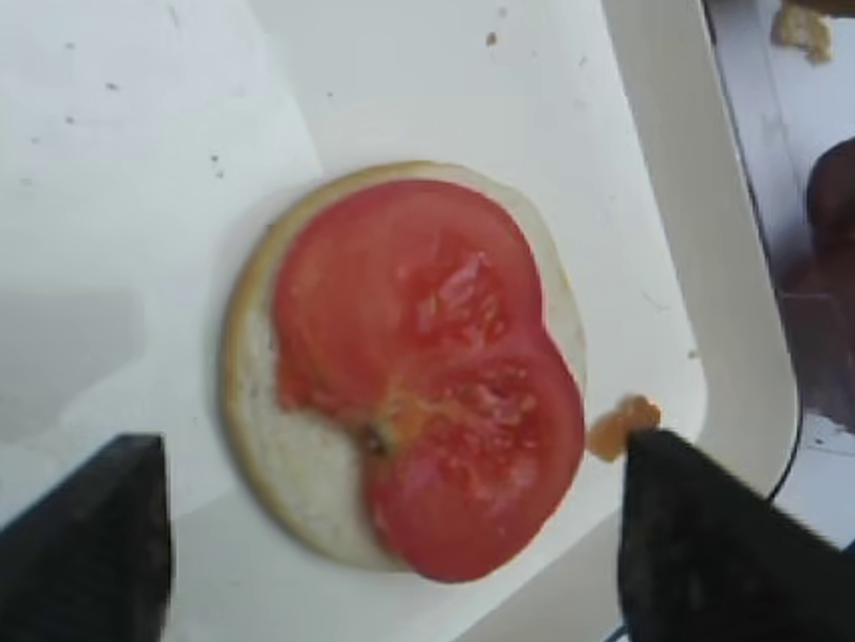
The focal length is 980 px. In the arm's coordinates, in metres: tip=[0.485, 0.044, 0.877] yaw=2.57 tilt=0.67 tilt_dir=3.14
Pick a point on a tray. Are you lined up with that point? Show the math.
Tray: at (53, 69)
Going straight down, the gripper lands at: (139, 405)
Error right in the picture ≈ -0.016 m
Error up in the picture ≈ 0.064 m
Picture right, in the arm's axes = (cos(yaw), sin(yaw)) = (cos(2.57), sin(2.57)) = (-0.841, 0.541)
Picture up, in the arm's axes = (-sin(yaw), cos(yaw)) = (-0.541, -0.841)
Move = error right × picture right + error up × picture up = -0.016 × (-0.841, 0.541) + 0.064 × (-0.541, -0.841) = (-0.021, -0.062) m
Goal = tip + move = (0.485, 0.044) + (-0.021, -0.062) = (0.464, -0.018) m
Distance to move = √((-0.021)² + (-0.062)²) = 0.065 m
Lined up (within 0.02 m)? 0.065 ≥ 0.02, so no
